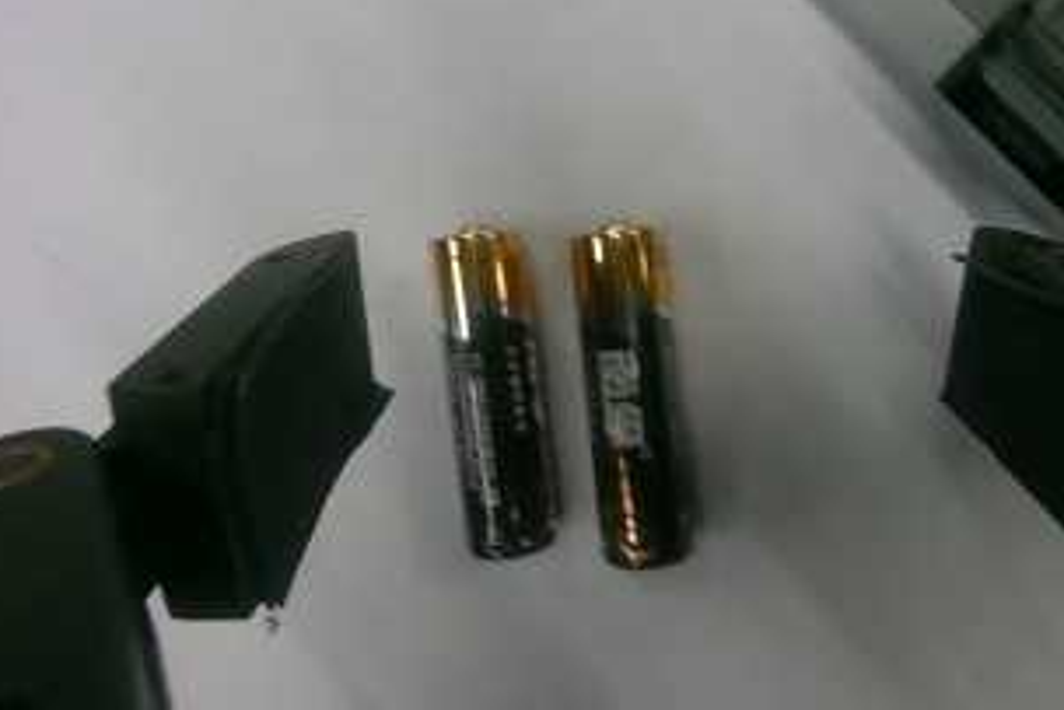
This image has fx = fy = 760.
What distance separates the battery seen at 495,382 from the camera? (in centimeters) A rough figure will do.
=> ~11 centimeters
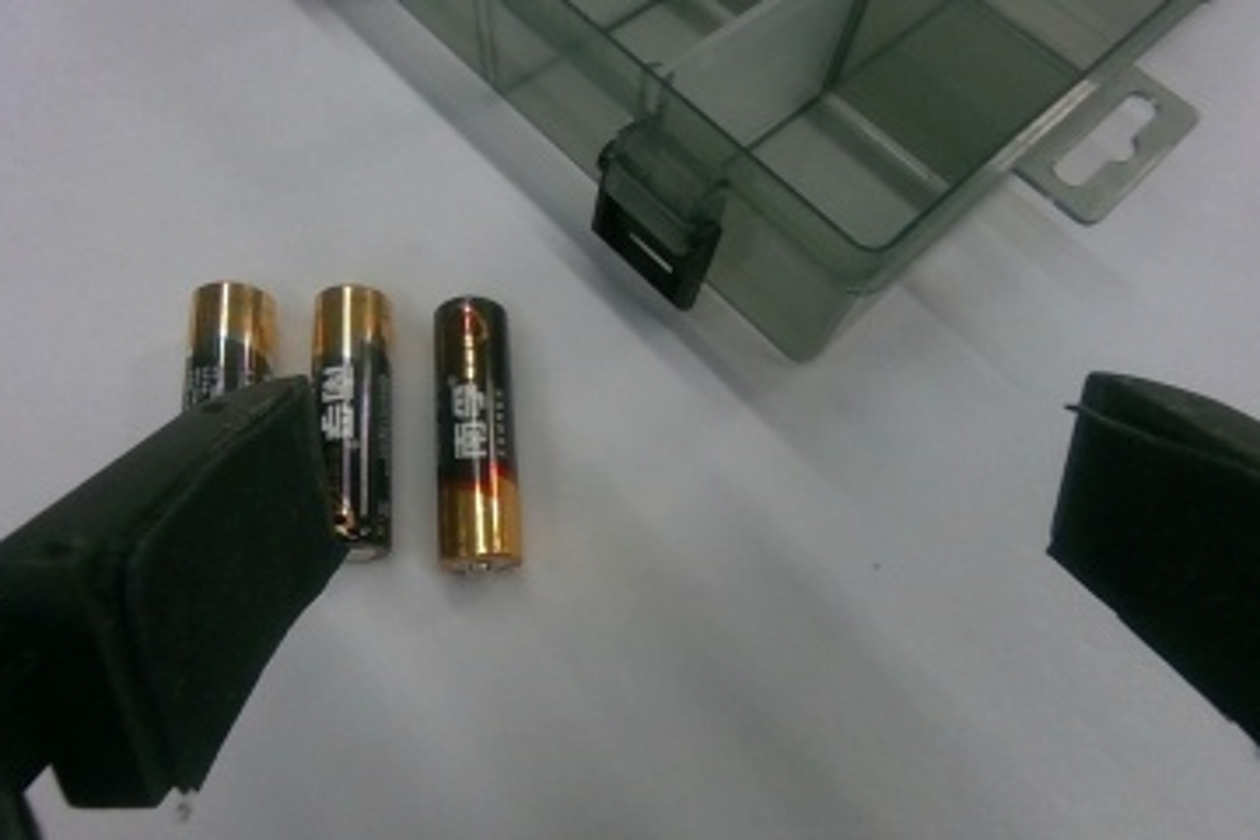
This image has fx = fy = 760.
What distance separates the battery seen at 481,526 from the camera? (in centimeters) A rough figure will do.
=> ~12 centimeters
